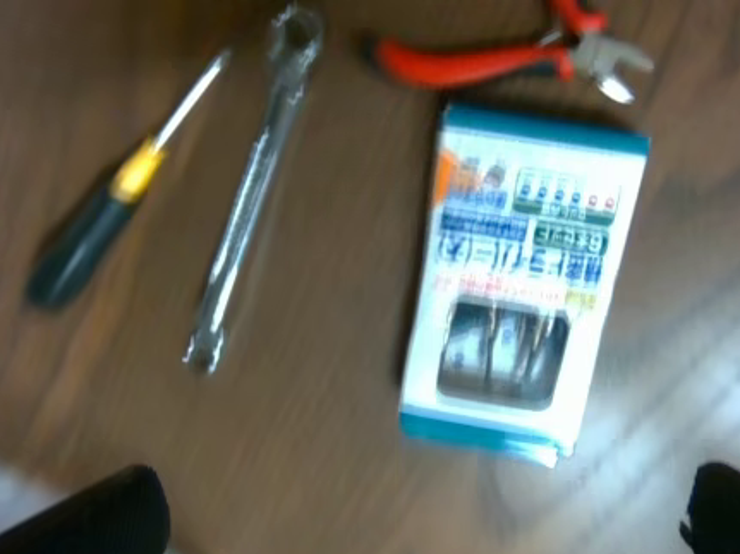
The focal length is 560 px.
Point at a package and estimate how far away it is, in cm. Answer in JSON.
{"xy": [538, 177], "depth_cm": 20.6}
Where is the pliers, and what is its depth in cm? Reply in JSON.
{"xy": [577, 50], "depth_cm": 20.8}
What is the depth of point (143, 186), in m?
0.241
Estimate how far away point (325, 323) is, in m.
0.258
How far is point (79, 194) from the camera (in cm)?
25.5
